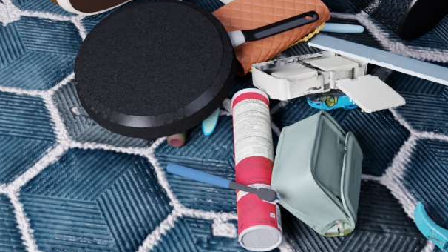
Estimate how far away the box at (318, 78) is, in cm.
90.9
